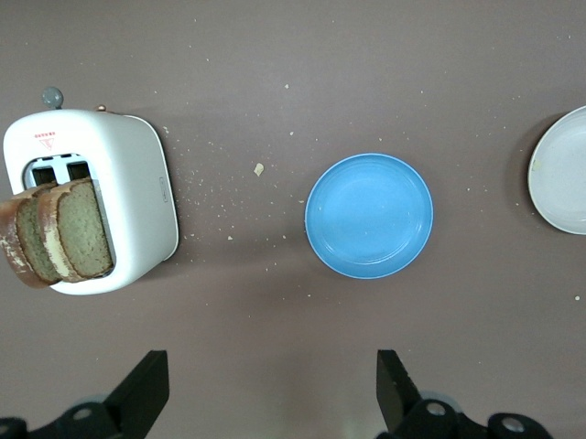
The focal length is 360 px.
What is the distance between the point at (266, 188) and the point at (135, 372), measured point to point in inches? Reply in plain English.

I get 18 inches.

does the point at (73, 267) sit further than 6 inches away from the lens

Yes.

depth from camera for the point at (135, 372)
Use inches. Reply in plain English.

The point at (135, 372) sits about 5 inches away.

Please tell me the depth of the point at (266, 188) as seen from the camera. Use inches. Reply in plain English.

I'd say 22 inches.

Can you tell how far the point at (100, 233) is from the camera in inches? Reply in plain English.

It's about 16 inches away.

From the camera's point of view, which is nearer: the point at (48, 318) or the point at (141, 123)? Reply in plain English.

The point at (141, 123) is the nearer one.

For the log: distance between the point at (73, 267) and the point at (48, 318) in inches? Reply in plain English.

roughly 13 inches

